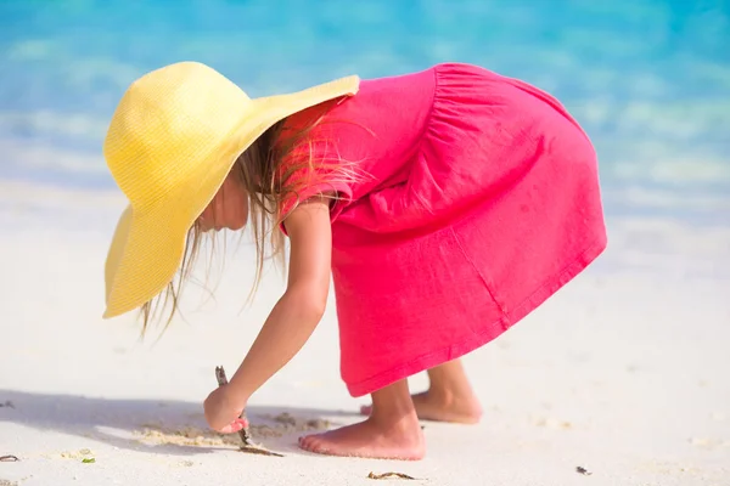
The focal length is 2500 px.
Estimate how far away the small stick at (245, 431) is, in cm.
315.3
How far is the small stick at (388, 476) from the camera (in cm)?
306.8
